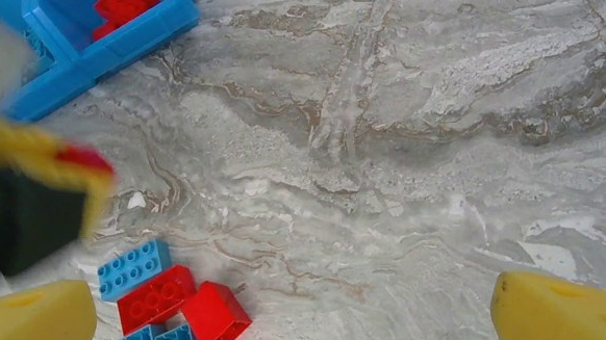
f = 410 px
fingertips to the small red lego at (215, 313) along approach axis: 0.151 m
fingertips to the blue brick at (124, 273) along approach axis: 0.206 m
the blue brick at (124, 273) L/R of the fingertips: left
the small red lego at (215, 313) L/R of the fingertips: left
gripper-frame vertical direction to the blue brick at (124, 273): down
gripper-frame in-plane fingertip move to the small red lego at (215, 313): left by 0.056 m and down by 0.175 m
